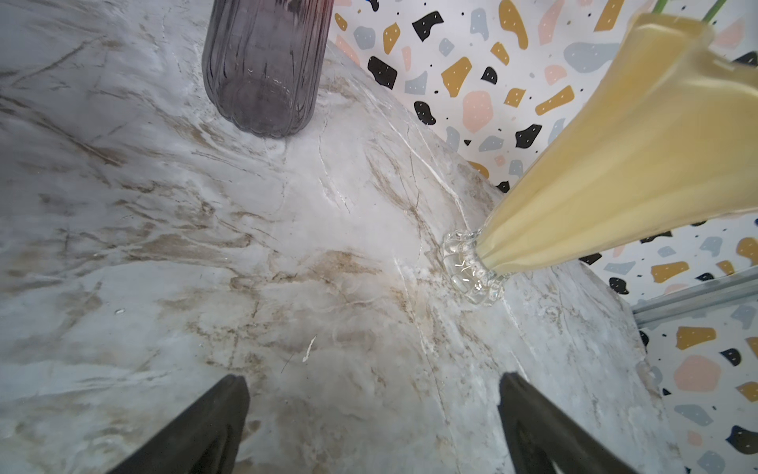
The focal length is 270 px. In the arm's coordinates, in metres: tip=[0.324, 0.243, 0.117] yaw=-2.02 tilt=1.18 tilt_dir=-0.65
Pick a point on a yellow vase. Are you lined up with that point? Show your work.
Yellow vase: at (615, 164)
Where the gripper would land if it went straight down: (301, 418)
Offset right in the image ≈ 0.138 m
Offset up in the image ≈ 0.123 m
Image right, in the arm's axes = (cos(yaw), sin(yaw)) = (cos(-2.02), sin(-2.02)) = (-0.434, -0.901)
Image up, in the arm's axes = (-sin(yaw), cos(yaw)) = (0.901, -0.434)
Move = offset right × image right + offset up × image up = 0.138 × (-0.434, -0.901) + 0.123 × (0.901, -0.434) = (0.051, -0.178) m
Goal = tip + move = (0.324, 0.243) + (0.051, -0.178) = (0.375, 0.065) m
Length of the move = √(0.051² + (-0.178)²) = 0.185 m
Lined up (within 0.02 m)? 0.185 ≥ 0.02, so no
